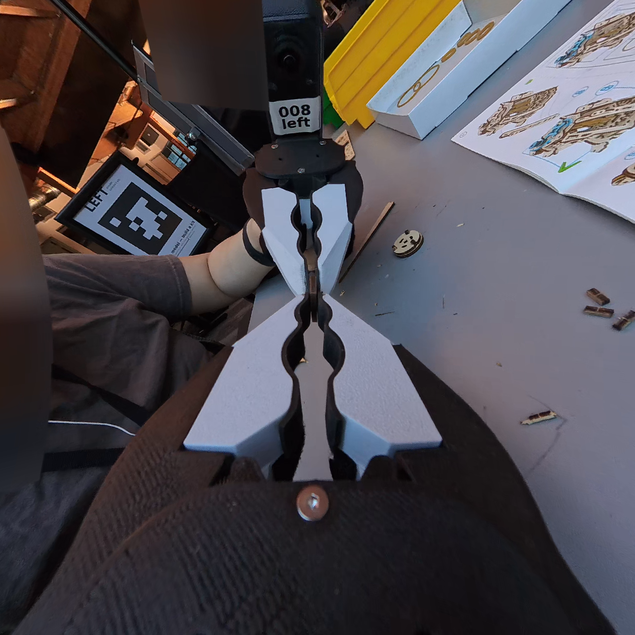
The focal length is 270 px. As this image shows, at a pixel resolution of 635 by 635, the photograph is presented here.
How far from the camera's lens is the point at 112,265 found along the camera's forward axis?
0.38m

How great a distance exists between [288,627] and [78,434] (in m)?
0.32

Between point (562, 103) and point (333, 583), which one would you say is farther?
point (562, 103)

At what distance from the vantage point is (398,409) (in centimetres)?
7.3

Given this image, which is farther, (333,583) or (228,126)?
(228,126)

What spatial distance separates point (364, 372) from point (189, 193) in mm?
1379

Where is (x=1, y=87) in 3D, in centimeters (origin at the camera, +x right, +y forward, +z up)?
(-422.6, 355.9, 306.8)

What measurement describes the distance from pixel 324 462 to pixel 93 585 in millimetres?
153

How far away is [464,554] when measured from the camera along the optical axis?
0.04 meters

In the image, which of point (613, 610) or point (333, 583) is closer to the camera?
point (333, 583)

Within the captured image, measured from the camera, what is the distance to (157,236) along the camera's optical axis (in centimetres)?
78.8

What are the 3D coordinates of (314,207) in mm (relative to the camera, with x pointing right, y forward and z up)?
(-2, 190, 78)

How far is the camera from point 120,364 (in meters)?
0.32

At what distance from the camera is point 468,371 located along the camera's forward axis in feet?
0.47

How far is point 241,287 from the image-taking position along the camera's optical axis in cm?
40.4

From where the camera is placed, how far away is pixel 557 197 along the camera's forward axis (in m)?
0.16

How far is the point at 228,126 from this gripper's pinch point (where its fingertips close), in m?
0.72

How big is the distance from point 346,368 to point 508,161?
8.50 inches

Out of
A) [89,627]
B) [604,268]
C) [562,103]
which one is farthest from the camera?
[562,103]

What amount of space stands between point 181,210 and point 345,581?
3.164 feet

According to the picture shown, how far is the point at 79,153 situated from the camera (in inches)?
180.02

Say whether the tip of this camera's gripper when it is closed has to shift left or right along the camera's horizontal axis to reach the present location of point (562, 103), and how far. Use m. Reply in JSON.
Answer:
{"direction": "right", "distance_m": 0.177}

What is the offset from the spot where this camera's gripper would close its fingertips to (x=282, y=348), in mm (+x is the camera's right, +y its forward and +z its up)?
(-11, -59, -24)

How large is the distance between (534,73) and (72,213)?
2.993 feet

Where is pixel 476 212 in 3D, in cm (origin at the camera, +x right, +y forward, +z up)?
(11.8, 19.8, 7.8)

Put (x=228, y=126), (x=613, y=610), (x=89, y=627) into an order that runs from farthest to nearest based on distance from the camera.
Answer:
(x=228, y=126)
(x=613, y=610)
(x=89, y=627)

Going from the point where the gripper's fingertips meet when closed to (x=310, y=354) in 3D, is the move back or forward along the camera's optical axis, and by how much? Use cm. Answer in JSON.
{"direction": "forward", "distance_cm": 9.7}
